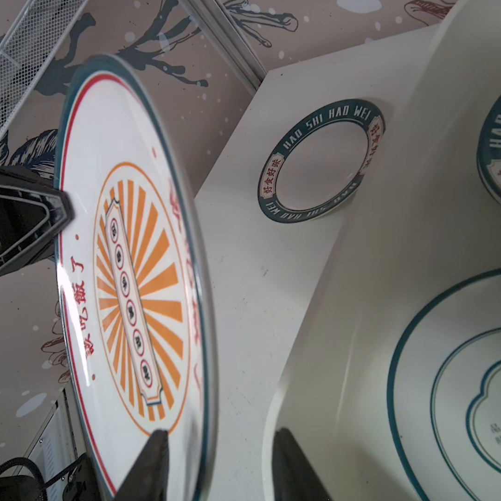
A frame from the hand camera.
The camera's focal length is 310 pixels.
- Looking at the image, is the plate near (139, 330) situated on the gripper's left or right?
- Left.
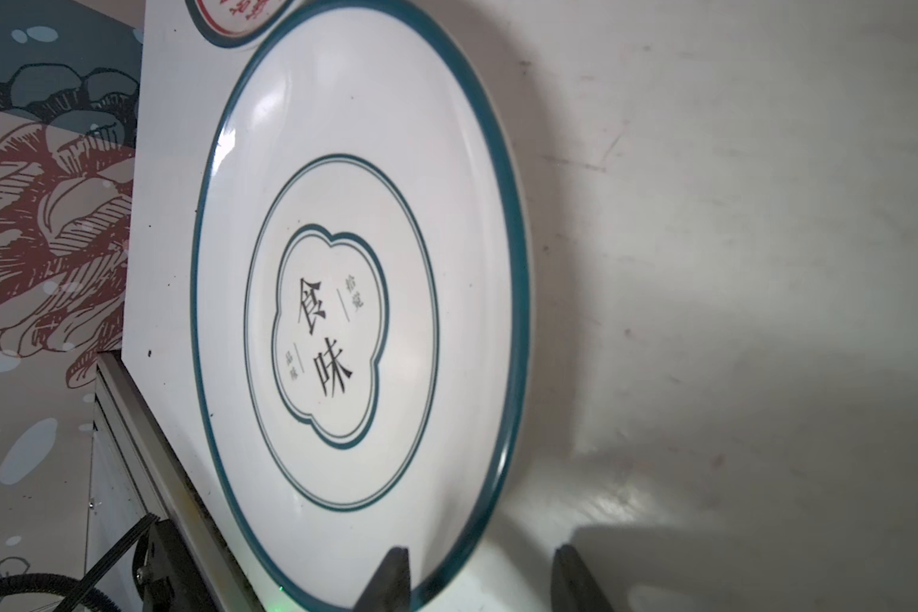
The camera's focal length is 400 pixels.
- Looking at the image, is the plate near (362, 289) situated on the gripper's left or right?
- Left.
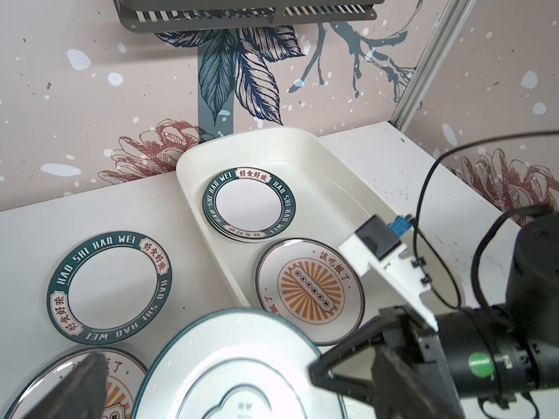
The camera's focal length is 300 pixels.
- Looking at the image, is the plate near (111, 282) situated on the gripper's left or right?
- Left.
